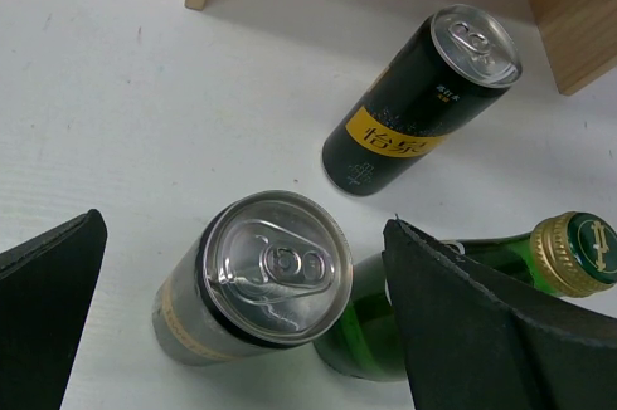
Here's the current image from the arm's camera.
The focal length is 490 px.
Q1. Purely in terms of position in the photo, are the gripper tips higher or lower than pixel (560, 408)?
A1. higher

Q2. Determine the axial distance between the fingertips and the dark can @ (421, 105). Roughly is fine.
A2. 0.12 m

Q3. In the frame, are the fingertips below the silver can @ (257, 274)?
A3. no

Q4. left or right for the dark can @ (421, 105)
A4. right

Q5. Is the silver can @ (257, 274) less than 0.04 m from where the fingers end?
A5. yes

